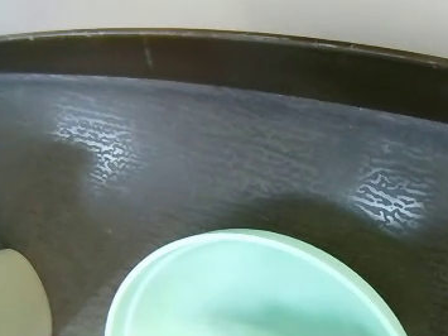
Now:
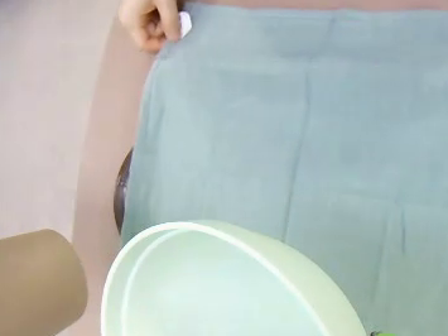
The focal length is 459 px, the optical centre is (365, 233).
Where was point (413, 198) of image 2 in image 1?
[326, 330]
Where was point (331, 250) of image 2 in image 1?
out of view
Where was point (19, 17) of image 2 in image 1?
out of view
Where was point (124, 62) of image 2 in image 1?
out of view
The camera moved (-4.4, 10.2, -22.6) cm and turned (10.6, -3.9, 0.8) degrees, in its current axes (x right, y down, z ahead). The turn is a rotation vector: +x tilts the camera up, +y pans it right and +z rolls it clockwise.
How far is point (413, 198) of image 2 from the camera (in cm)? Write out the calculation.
Match in image 1: (326, 330)
Lens distortion: small
Corrected for the turn = (326, 330) rotated by (-10.6, 3.9, -0.8) degrees = (358, 423)
Shift in y = 423 - 198 = 225 px
Pixels from centre = 423 - 233 = 190 px
Depth = (focal length · move down - pixels from centre · move ahead) / shift = (459 · 10.2 - 190 · (-22.6)) / 225 = (4681.8 - (-4294)) / 225 = 8975.8 / 225 = 39.9 cm
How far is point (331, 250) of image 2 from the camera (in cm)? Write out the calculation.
Match in image 1: out of view, so can't triangulate
Depth by eye ≈ 41.9 cm
